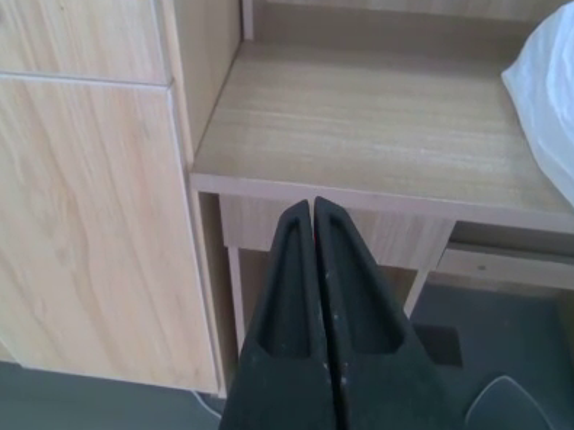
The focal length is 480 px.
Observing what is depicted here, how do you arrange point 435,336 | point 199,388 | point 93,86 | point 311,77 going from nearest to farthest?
point 93,86 → point 311,77 → point 199,388 → point 435,336

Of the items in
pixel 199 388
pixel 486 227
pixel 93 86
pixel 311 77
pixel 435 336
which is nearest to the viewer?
pixel 93 86

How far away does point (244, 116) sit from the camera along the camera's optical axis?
621mm

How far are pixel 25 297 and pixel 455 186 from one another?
67.4 centimetres

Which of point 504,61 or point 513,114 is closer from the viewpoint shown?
point 513,114

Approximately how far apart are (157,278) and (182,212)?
15.1cm

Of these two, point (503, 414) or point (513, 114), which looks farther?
point (503, 414)

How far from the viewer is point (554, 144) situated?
536mm

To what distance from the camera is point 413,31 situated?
0.79 meters

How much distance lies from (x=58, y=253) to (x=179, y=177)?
0.25 m

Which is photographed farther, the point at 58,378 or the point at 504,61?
the point at 58,378

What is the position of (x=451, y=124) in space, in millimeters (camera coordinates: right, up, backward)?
(213, 117, -633)

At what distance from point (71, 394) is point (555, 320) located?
1.15 metres

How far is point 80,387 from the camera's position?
0.98 meters

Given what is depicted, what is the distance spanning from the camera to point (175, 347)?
83.2cm

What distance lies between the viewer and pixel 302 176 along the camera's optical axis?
55.6 centimetres

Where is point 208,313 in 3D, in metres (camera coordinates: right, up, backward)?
(-0.126, -0.159, -0.755)

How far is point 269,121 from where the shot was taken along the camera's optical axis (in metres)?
0.62

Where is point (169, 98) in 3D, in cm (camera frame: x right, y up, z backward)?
(-11.8, 11.7, -47.8)

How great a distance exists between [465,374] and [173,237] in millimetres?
794

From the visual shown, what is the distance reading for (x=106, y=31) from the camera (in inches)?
17.07

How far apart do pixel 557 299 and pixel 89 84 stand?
47.06 inches

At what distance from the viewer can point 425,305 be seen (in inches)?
47.02
